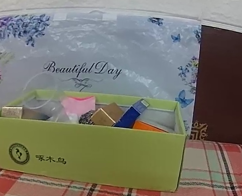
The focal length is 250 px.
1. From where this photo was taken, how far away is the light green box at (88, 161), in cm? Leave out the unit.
33.3
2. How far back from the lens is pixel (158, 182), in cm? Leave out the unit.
32.7
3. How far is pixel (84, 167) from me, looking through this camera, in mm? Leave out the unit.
337
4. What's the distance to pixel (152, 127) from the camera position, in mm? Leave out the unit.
360
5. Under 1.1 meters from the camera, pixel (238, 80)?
yep
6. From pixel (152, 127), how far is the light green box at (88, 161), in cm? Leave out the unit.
10.1
